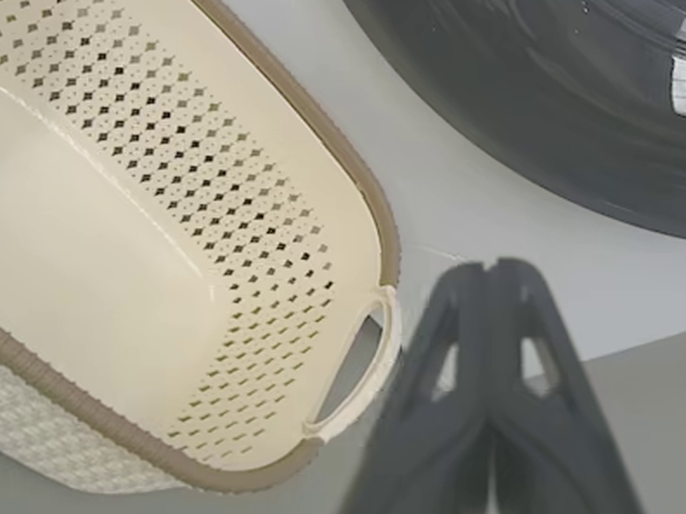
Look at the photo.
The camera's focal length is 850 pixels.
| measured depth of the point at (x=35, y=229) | 21 in |
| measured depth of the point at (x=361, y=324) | 20 in |
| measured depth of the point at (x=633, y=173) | 17 in |
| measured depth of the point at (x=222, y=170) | 22 in |
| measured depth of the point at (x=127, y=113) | 21 in |
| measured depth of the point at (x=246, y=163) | 21 in |
